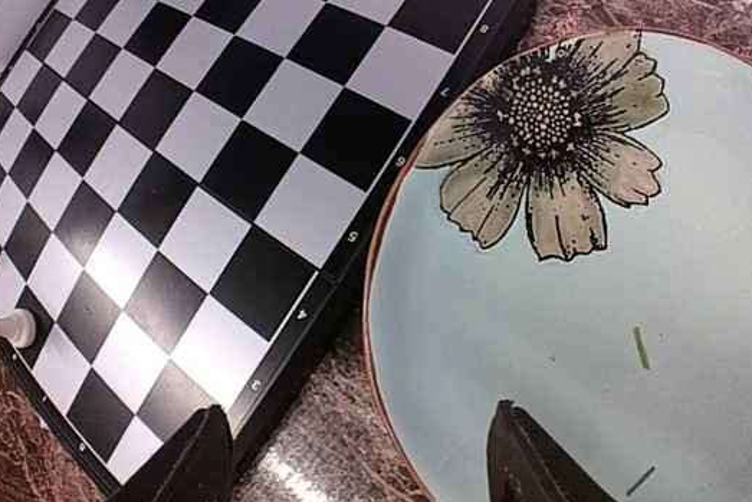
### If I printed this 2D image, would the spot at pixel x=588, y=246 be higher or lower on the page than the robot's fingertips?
higher

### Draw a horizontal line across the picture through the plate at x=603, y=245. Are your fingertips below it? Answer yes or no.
yes

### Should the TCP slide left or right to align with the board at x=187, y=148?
left

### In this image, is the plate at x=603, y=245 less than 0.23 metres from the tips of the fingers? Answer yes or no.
yes

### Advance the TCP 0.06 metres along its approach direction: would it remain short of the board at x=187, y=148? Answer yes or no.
yes

